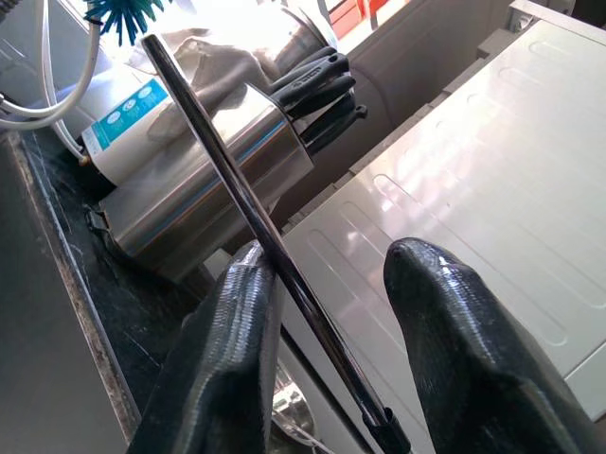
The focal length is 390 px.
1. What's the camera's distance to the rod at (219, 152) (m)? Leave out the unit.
0.089
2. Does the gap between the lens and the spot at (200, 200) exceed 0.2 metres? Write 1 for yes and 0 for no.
1
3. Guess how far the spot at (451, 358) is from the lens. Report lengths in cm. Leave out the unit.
6.4
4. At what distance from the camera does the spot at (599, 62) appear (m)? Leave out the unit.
0.706
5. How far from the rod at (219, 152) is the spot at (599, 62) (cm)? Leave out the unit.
89.5
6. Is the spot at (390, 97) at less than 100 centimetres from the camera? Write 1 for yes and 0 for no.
1
